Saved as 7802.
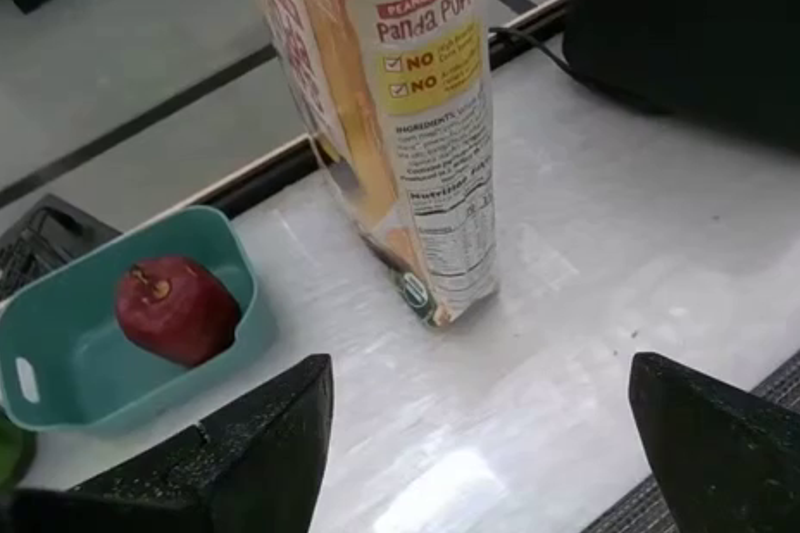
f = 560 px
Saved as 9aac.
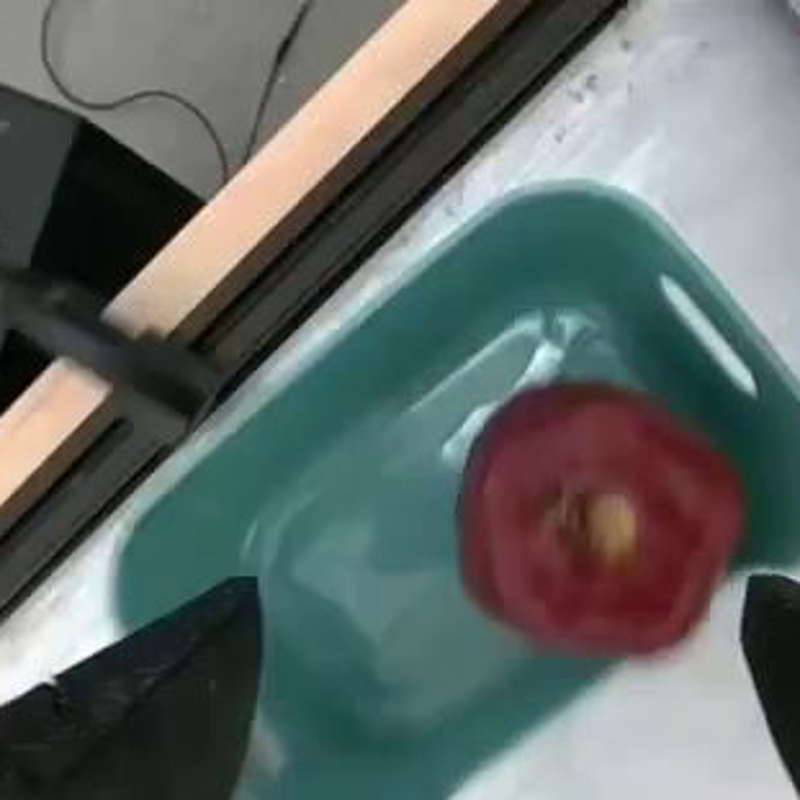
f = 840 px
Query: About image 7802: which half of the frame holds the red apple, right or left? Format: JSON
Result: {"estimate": "left"}
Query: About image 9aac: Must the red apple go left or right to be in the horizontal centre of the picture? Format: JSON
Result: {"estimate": "left"}
